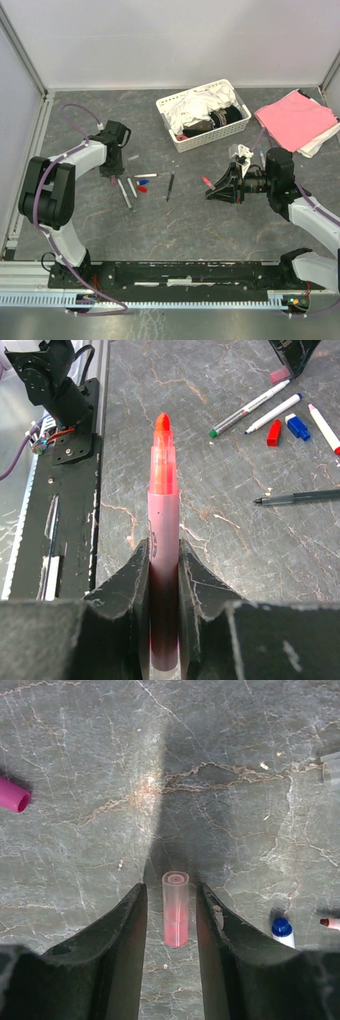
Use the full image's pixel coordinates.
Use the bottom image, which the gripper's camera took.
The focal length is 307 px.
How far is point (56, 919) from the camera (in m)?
0.17
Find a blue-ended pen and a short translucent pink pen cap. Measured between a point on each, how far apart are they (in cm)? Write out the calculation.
Blue-ended pen: at (282, 929), depth ~ 14.8 cm
Short translucent pink pen cap: at (175, 906), depth ~ 14.6 cm
Gap across the image ~ 5.3 cm
Depth gap = 14.8 - 14.6 = 0.2 cm
Straight-line distance = sqrt(gap across the image**2 + depth gap**2) = sqrt(5.3**2 + 0.2**2) = 5.3 cm
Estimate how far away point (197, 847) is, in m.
0.14
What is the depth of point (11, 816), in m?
0.15
